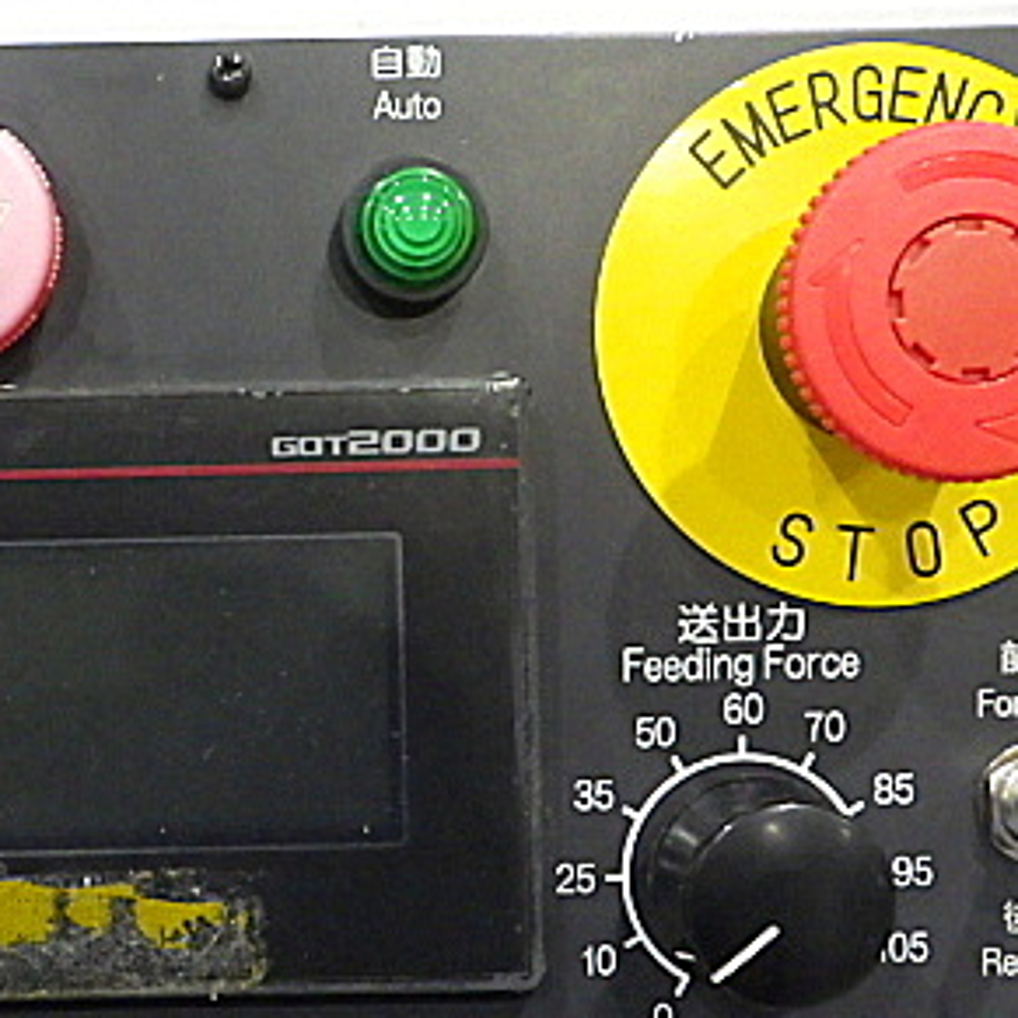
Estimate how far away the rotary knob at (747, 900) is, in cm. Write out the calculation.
Edges: (630, 884), (895, 886)
Physical size ≈ 3.2 cm
Size in the image = sqrt((895 - 630)^2 + (886 - 884)^2) = 265 px
Focal length ≈ 1810 px
Depth = focal length * physical size / size in the image = 1810 * 3.2 / 265 = 21.9 cm
